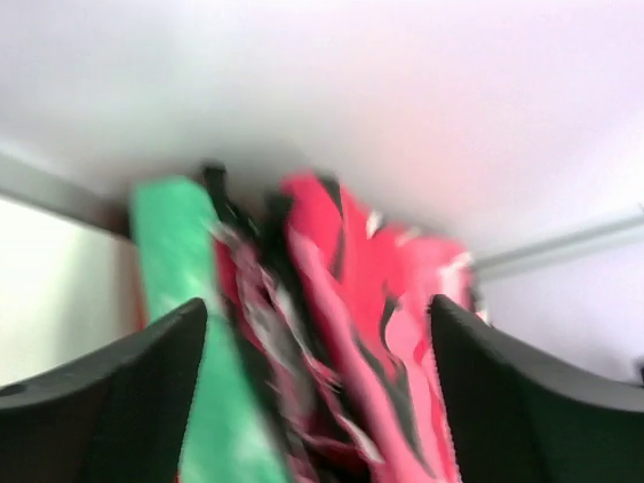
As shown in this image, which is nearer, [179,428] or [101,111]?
[179,428]

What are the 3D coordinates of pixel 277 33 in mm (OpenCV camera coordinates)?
(-19, -91, 196)

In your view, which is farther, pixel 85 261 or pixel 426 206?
pixel 426 206

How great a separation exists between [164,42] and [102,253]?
12.7cm

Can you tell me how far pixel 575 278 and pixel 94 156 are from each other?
0.544 m

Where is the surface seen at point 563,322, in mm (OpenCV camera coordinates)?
(295, 99, 544)

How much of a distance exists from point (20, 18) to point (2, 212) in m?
0.091

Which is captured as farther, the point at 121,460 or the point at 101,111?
the point at 101,111

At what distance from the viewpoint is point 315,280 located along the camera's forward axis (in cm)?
22.6

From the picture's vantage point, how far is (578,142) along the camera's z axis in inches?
13.57

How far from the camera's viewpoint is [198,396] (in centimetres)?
19.8

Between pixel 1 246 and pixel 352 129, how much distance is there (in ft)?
0.633

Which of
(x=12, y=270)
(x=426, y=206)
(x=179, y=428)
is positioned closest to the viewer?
(x=179, y=428)

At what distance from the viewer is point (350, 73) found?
0.748 feet

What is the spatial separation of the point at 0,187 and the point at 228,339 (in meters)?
0.133

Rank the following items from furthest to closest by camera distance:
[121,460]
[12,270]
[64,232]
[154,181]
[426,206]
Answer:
[426,206] > [154,181] > [64,232] > [12,270] > [121,460]

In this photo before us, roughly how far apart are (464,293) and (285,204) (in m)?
0.270

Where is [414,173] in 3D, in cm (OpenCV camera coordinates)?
(6.9, -5.1, 33.8)

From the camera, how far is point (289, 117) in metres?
0.250

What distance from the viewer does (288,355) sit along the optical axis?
20.9 cm

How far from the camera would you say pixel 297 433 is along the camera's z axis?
0.628 ft

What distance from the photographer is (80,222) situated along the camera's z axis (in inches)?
9.93

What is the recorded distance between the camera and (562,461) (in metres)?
0.067
